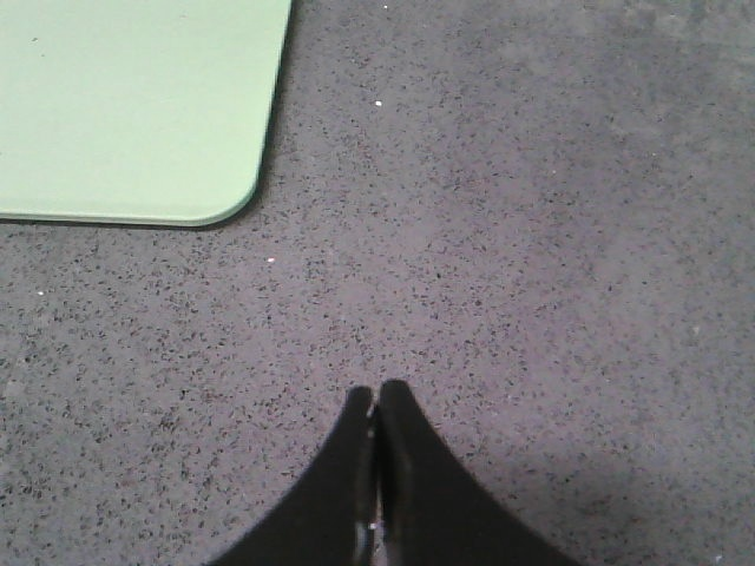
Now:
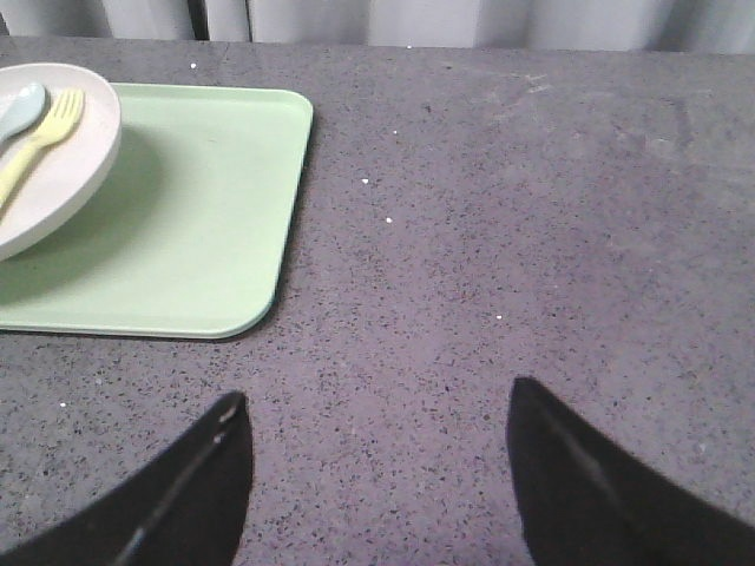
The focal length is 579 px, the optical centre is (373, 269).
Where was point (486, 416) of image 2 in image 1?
[478, 302]
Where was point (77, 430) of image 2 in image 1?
[57, 318]
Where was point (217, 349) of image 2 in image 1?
[199, 237]
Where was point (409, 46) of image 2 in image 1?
out of view
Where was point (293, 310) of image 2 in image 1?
[277, 198]
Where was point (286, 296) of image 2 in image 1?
[270, 183]
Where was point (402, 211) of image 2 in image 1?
[393, 93]
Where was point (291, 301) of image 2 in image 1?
[276, 188]
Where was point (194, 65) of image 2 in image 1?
out of view
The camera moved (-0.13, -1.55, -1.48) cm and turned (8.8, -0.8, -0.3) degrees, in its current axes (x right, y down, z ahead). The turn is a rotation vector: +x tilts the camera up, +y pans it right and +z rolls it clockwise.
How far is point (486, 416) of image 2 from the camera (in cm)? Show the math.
Same point in image 1: (478, 302)
Lens distortion: small
Without the rotation = (478, 302) rotated by (-8.8, 0.8, 0.3) degrees = (488, 394)
Shift in y = 394 - 416 = -22 px
Pixels from centre = 394 - 269 = 125 px
Depth = (focal length * move down - pixels from centre * move ahead) / shift = (579 * (-1.55) - 125 * (-1.48)) / (-22) = (-897.45 - (-185)) / (-22) = -712.45 / (-22) = 32.4 cm
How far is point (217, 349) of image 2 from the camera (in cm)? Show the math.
Same point in image 1: (199, 237)
Lens distortion: small
Without the rotation = (199, 237) rotated by (-8.8, 0.8, 0.3) degrees = (207, 325)
Shift in y = 325 - 349 = -24 px
Pixels from centre = 325 - 269 = 56 px
Depth = (focal length * move down - pixels from centre * move ahead) / shift = (579 * (-1.55) - 56 * (-1.48)) / (-24) = (-897.45 - (-82.88)) / (-24) = -814.57 / (-24) = 33.9 cm
